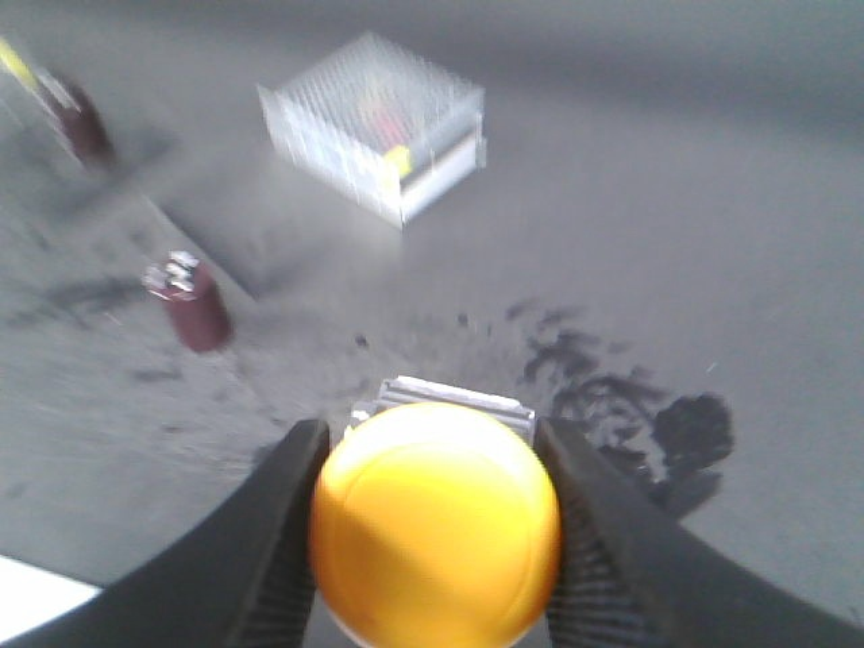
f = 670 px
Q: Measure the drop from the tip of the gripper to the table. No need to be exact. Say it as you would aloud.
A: Twenty centimetres.
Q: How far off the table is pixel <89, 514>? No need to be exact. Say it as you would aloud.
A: Zero centimetres.
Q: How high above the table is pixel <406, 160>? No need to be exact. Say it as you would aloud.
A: Four centimetres.
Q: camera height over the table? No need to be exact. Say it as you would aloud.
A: Thirty-one centimetres.
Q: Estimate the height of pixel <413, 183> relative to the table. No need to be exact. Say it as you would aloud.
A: Two centimetres.
